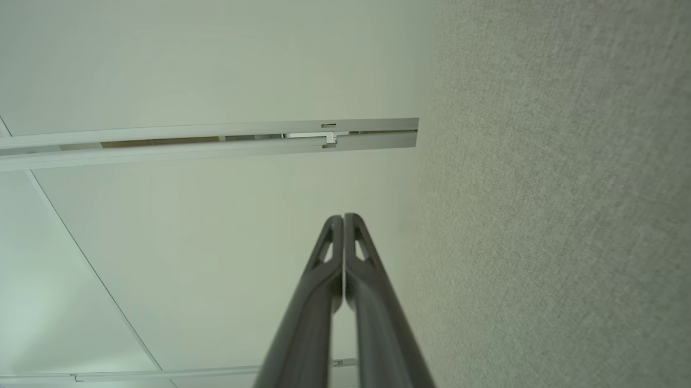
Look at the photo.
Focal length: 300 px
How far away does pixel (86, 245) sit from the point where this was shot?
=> 650 mm
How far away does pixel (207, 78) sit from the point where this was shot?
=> 498 mm
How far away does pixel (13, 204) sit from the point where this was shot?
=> 586 mm
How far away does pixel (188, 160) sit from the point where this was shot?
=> 568 mm
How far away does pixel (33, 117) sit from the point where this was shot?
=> 511 mm
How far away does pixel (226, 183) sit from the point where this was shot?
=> 605 mm
